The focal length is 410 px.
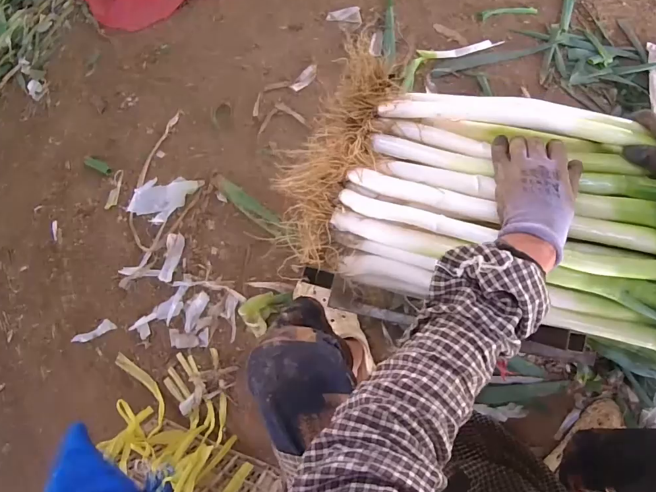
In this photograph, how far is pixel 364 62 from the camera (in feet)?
1.544

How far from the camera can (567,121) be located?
39.4 centimetres

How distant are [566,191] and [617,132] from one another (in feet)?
0.396

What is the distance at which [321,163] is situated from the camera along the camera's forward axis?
453 millimetres

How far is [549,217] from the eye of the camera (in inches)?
13.36

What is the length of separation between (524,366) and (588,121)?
53.7cm

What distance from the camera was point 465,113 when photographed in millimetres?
441

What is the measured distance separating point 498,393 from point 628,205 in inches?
21.26

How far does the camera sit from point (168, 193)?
89.7 cm

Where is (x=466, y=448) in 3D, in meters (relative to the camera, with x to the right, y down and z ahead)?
(0.218, 0.342, 0.590)

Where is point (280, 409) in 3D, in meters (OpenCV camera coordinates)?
(-0.048, 0.145, 0.344)

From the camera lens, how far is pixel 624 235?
1.141 ft

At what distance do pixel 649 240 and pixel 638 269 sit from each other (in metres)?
0.036

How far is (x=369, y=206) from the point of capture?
454 mm

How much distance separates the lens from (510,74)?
86.1 cm

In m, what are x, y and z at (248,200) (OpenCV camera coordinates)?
(-0.176, -0.099, 0.878)

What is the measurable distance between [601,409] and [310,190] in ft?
2.416

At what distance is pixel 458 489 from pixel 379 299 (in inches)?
11.80
